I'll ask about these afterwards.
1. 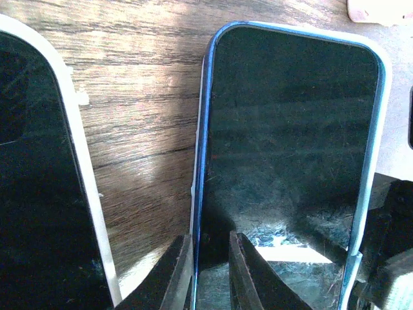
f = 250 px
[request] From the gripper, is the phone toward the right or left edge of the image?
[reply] right
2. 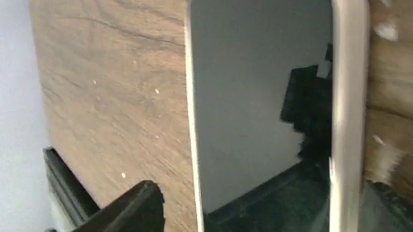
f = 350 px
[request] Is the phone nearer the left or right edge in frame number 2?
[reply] right
